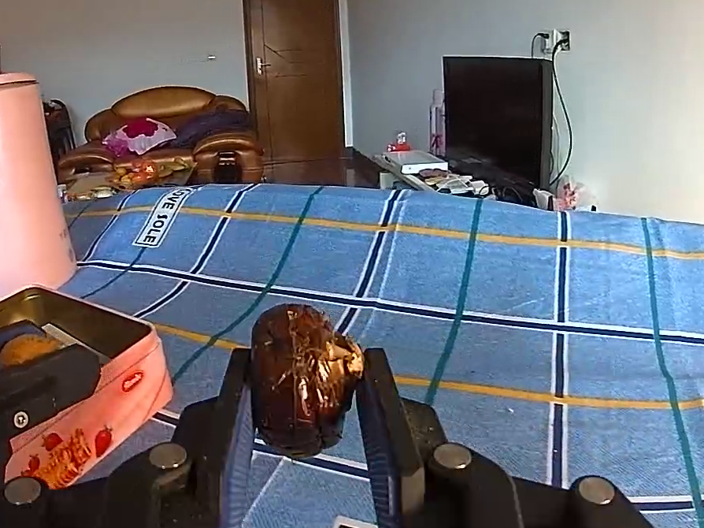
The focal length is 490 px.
Benchmarked against the dark wrinkled fruit at (x=304, y=369), is the blue plaid cloth at (x=636, y=351) farther or closer from the viewer's standpoint?
farther
Does the dark wrinkled fruit at (x=304, y=369) have a width above 0.05 m? (Y/N)
N
Would a person carrying the dark wrinkled fruit at (x=304, y=369) over to the blue plaid cloth at (x=636, y=351) have to move it toward the right or the left side of the photo?
right
